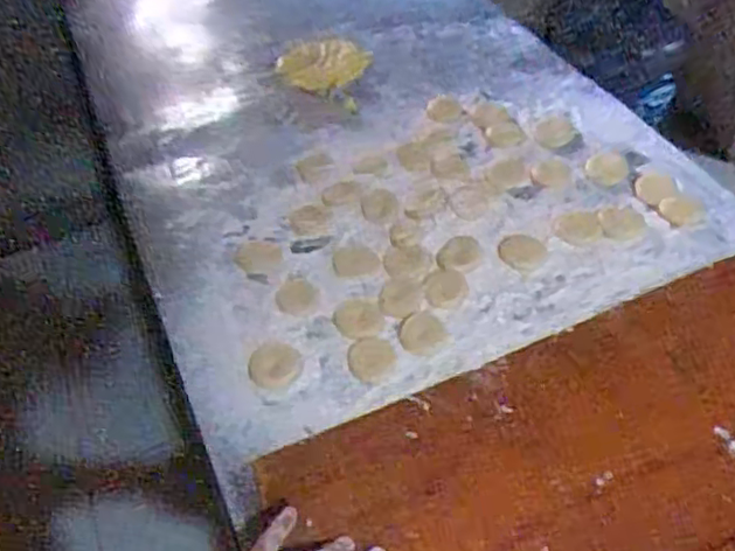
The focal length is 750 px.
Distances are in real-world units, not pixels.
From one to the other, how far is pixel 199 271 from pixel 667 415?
20.49 inches

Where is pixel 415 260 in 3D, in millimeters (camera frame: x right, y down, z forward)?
(51, -16, 805)

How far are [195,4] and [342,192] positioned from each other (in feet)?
2.84

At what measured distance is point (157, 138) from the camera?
42.96 inches

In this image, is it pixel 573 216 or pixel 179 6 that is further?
pixel 179 6

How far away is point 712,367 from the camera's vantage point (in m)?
0.68

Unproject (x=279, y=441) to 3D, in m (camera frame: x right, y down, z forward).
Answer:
(-0.080, 0.153, 0.689)

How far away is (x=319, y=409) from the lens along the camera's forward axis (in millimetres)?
704

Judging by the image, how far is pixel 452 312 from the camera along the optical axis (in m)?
0.75

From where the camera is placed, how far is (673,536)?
1.900ft

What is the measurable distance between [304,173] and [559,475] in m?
0.51

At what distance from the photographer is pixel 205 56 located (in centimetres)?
132.8

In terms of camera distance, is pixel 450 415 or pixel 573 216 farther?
pixel 573 216

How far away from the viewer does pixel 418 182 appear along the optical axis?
877mm

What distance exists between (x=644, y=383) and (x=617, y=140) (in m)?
0.39

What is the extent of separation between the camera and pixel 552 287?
0.77 meters

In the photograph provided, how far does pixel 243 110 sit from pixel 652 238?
1.996ft

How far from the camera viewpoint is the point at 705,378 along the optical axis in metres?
0.68

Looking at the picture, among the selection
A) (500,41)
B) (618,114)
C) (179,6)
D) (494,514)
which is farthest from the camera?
(179,6)

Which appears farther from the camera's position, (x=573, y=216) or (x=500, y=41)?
(x=500, y=41)

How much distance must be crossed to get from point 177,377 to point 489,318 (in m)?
0.32

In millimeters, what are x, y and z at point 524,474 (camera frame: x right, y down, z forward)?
(132, 168, 632)

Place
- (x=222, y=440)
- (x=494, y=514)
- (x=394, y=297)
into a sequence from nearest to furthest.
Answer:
(x=494, y=514), (x=222, y=440), (x=394, y=297)
